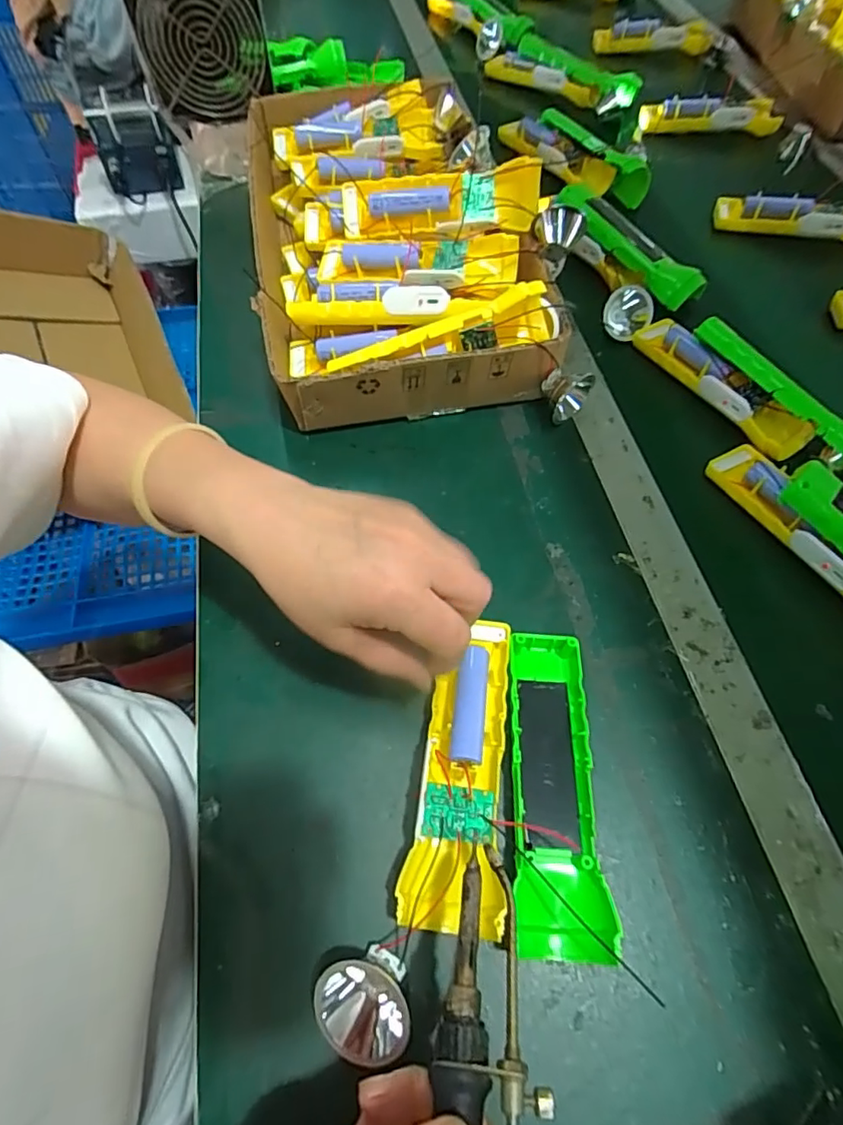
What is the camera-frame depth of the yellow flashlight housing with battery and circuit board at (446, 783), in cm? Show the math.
Opposite edges: (491, 621), (485, 941)
Physical size parallel to the image plane ≈ 17.6 cm
Size in pixels = √((491 - 485)² + (941 - 621)²) = 320 px
Focal length ≈ 550 px
Depth = focal length × physical size / size in pixels = 550 × 17.6 / 320 = 30.2 cm
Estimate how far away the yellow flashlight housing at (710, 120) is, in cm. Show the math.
Opposite edges: (638, 116), (783, 118)
Physical size parallel to the image plane ≈ 17.9 cm
Size in pixels = √((783 - 638)² + (118 - 116)²) = 145 px
Depth = focal length × physical size / size in pixels = 550 × 17.9 / 145 = 67.9 cm
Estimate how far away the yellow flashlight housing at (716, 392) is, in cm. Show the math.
Opposite edges: (640, 329), (801, 450)
Physical size parallel to the image plane ≈ 16.7 cm
Size in pixels = √((801 - 640)² + (450 - 329)²) = 201 px
Depth = focal length × physical size / size in pixels = 550 × 16.7 / 201 = 45.7 cm
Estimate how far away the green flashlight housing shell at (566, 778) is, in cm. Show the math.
Opposite edges: (547, 635), (572, 963)
Physical size parallel to the image plane ≈ 17.9 cm
Size in pixels = √((572 - 547)² + (963 - 635)²) = 329 px
Depth = focal length × physical size / size in pixels = 550 × 17.9 / 329 = 29.9 cm
